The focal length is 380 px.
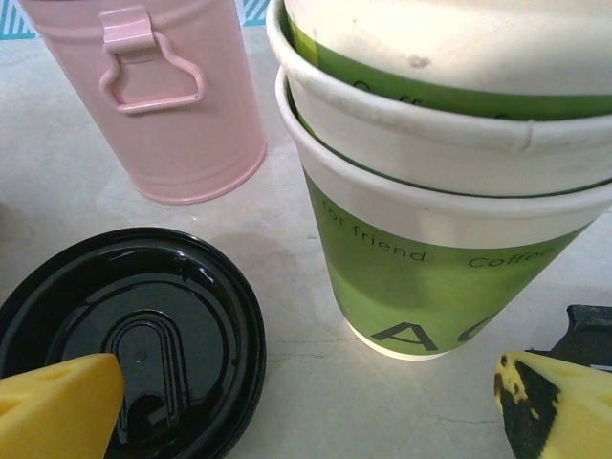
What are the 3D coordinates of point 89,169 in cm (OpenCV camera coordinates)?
(-14.5, -4.2, 25.5)

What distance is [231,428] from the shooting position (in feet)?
0.378

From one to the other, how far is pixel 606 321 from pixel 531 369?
0.058 metres

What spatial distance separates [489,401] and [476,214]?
0.367 feet

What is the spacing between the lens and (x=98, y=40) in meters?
0.148

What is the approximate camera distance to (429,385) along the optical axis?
14.9 centimetres

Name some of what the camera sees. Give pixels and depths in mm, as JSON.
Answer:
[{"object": "loose black lid", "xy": [134, 335], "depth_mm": 142}]

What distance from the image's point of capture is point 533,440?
0.079 meters

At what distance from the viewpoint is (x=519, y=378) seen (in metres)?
0.083

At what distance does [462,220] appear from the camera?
68 mm

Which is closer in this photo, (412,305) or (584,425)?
(584,425)

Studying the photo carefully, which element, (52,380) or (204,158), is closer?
(52,380)

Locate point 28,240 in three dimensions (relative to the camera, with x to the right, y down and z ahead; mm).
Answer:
(-161, 6, 219)

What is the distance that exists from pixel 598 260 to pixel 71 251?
0.749 ft

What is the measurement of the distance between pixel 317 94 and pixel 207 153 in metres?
0.149

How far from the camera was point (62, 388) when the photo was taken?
0.073 meters

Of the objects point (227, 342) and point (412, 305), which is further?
point (227, 342)

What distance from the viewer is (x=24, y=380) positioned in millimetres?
76
